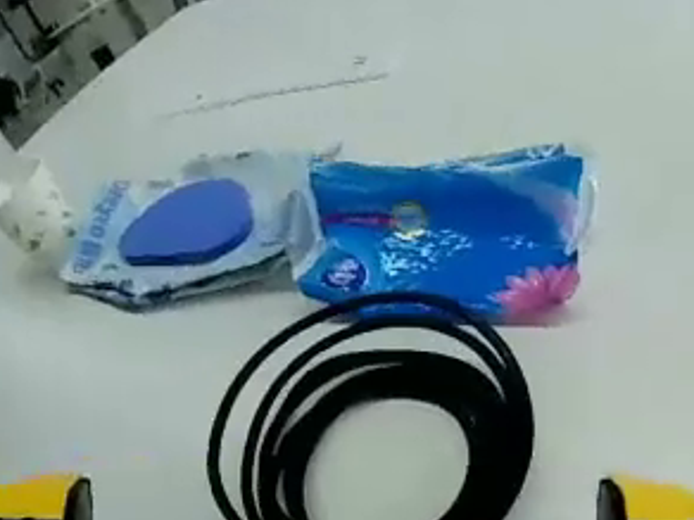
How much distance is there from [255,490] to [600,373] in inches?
5.54

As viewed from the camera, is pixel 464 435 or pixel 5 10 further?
pixel 5 10

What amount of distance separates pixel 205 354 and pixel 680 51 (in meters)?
0.387

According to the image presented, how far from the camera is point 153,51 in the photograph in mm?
858

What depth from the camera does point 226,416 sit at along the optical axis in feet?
0.689

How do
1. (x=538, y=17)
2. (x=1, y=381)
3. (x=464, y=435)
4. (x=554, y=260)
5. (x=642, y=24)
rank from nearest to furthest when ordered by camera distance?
(x=464, y=435)
(x=554, y=260)
(x=1, y=381)
(x=642, y=24)
(x=538, y=17)

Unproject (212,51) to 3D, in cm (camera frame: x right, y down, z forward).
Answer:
(-19.4, -30.4, 66.8)

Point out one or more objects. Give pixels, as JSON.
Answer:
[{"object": "black cable", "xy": [371, 440]}]

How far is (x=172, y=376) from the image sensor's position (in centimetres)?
24.6

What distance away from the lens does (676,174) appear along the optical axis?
221mm

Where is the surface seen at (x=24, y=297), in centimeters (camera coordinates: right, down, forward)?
(-27.7, 3.3, 36.9)

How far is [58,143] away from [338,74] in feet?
1.633

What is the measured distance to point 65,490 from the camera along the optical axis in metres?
0.085

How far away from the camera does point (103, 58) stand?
13.701ft

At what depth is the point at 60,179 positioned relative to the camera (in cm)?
54.1

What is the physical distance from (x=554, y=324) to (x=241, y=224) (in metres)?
0.188

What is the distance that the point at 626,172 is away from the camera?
0.235 metres

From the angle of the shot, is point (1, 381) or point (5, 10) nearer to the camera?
point (1, 381)
